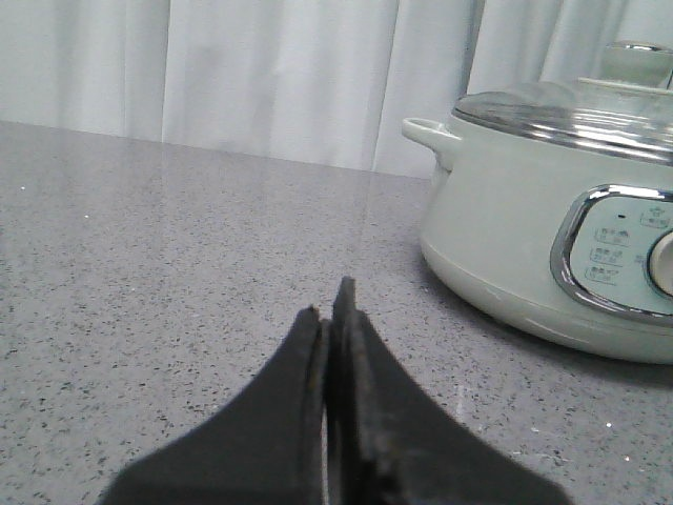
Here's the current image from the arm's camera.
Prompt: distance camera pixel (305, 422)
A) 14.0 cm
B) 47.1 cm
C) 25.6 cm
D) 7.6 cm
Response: D)

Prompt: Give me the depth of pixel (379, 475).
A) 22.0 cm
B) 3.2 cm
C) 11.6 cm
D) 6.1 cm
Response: D)

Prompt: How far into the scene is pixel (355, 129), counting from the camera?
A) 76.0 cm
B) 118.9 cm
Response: A)

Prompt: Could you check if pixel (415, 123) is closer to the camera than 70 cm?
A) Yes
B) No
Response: A)

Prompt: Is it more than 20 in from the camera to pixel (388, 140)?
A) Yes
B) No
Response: A)

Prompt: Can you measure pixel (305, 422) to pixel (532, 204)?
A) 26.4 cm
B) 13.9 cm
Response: A)

